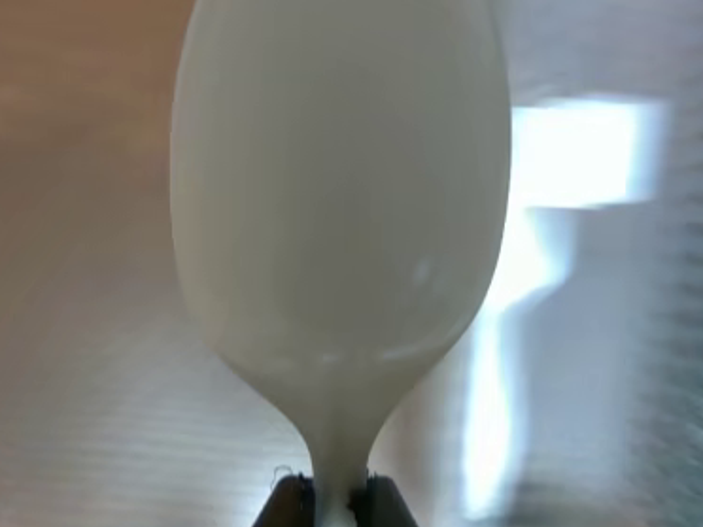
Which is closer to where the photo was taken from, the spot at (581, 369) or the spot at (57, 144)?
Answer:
spot at (57, 144)
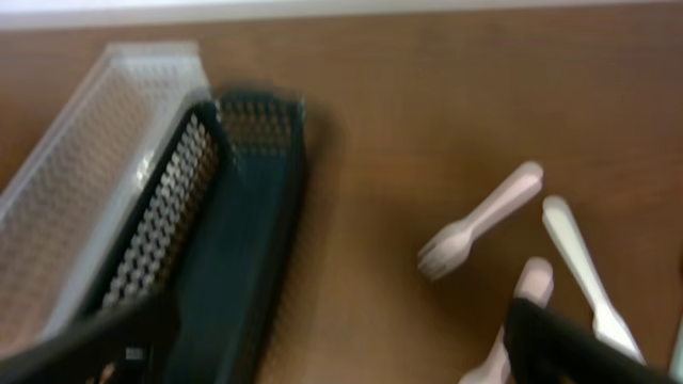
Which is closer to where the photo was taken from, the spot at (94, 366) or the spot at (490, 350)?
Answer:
spot at (94, 366)
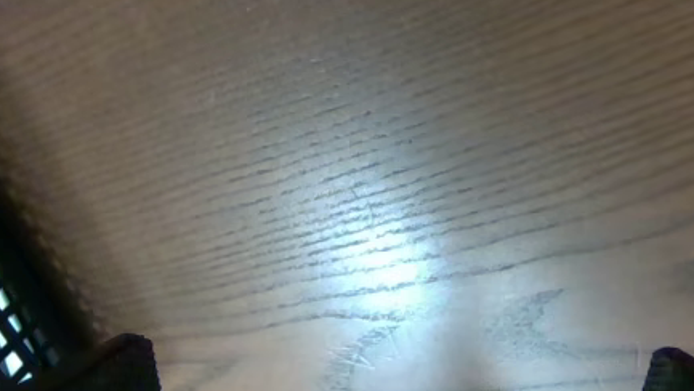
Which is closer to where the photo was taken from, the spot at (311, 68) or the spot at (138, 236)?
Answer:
spot at (311, 68)
